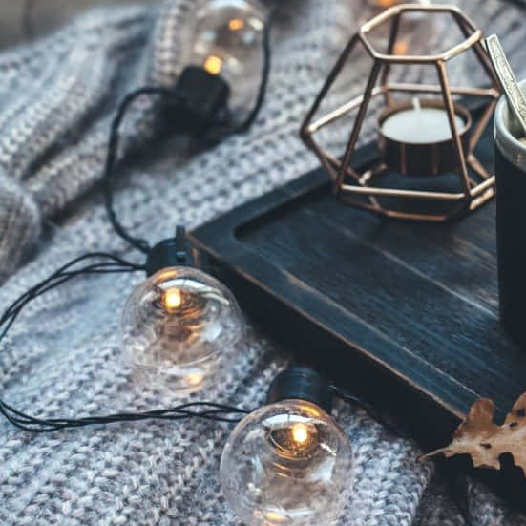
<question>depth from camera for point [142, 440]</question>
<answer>28.4 inches.</answer>
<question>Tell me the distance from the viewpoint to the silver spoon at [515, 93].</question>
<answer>27.1 inches.</answer>
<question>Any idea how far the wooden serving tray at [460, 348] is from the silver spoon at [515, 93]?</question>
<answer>4.5 inches.</answer>
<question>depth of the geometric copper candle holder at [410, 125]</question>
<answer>32.0 inches.</answer>
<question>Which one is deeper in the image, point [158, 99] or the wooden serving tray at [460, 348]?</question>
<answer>Point [158, 99].</answer>
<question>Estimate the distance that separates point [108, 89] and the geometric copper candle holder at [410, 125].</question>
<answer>9.1 inches.</answer>
